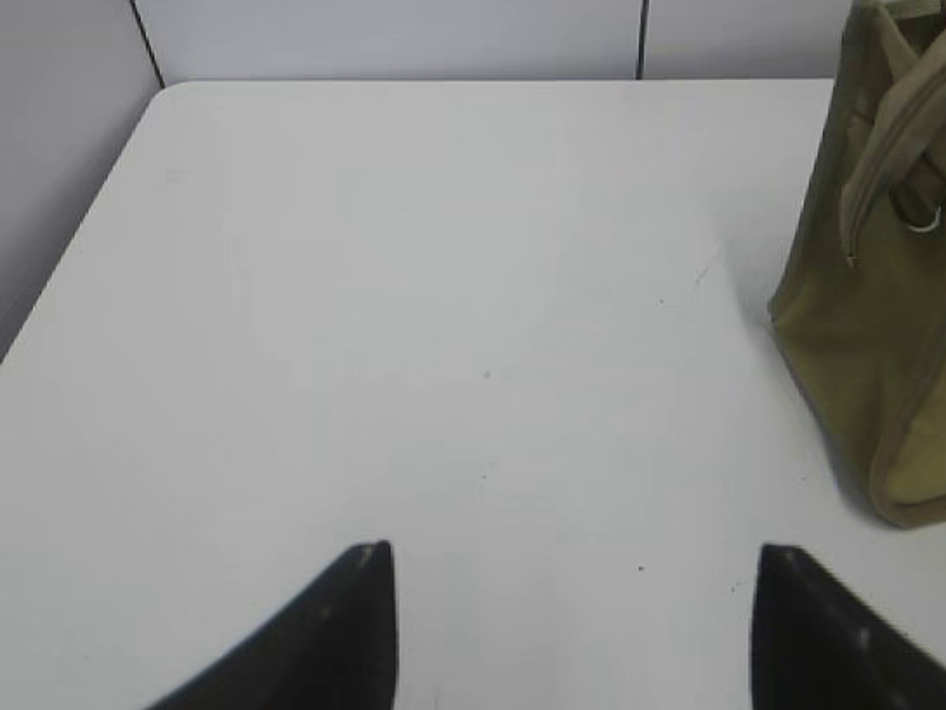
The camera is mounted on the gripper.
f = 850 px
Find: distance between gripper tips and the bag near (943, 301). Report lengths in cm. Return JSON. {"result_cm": 28.2}
